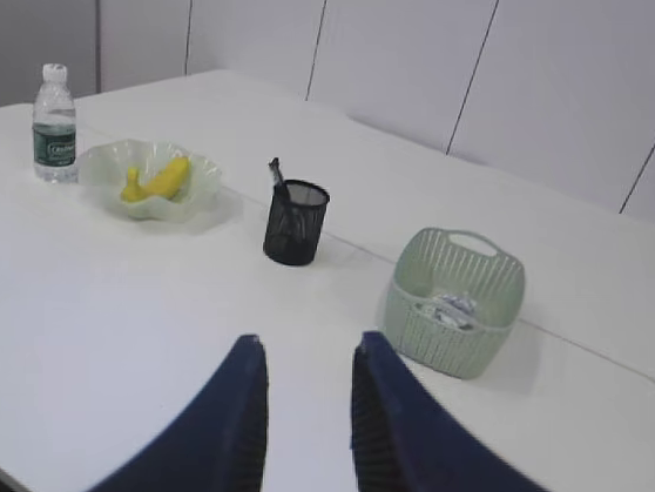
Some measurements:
1. Can you tell how far the spot at column 332, row 366 is from the camera?
2.2 feet
2. From where this photo was taken, how far away is the spot at column 650, row 20?
3.6 feet
3. Could you estimate how far the spot at column 599, row 157 is from the camera?
4.1 feet
4. Please tell me the depth of the spot at column 481, row 27 as seen from the camera.
4.0 feet
5. What's the z-distance of the spot at column 121, row 382 from the camera?
1.9 feet
6. What's the distance from my viewpoint to the spot at column 627, row 149?
4.0 feet
